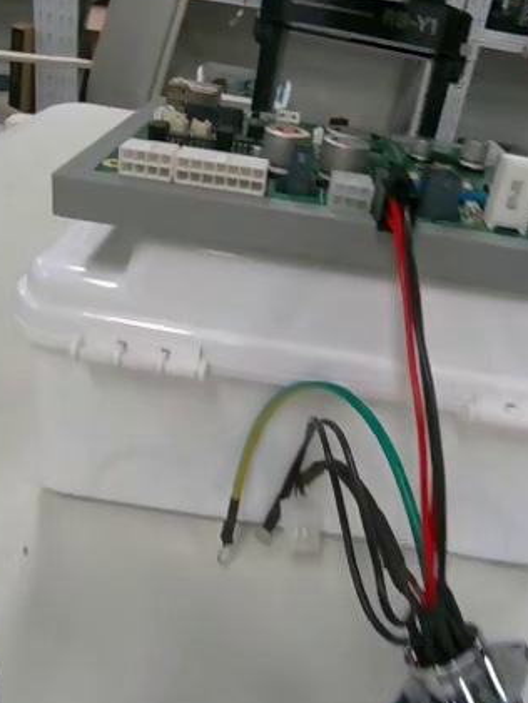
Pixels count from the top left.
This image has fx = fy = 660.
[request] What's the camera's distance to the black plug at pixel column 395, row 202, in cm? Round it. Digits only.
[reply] 22
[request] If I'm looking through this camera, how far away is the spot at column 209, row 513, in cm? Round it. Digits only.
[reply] 29
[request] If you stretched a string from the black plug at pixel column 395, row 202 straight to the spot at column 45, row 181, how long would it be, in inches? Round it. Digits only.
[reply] 20
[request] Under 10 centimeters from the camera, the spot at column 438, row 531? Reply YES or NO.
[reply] NO
